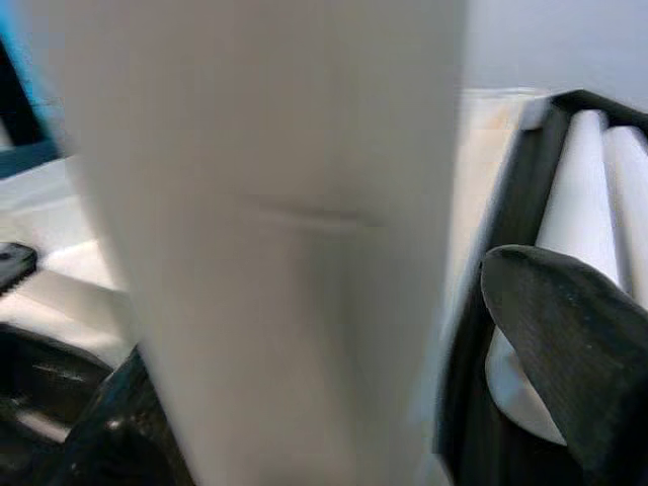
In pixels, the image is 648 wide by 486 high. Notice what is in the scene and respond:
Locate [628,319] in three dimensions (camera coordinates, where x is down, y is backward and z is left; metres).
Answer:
(0.011, -0.056, -0.042)

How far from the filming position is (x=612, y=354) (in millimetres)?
59

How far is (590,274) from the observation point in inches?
2.84

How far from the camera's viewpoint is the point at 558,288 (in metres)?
0.072

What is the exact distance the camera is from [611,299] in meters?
0.066

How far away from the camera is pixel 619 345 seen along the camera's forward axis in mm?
59

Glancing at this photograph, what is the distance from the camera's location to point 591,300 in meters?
0.067

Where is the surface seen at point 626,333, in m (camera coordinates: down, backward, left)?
(0.013, -0.056, -0.042)

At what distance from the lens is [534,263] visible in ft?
0.265

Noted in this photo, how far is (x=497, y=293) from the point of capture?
0.302ft
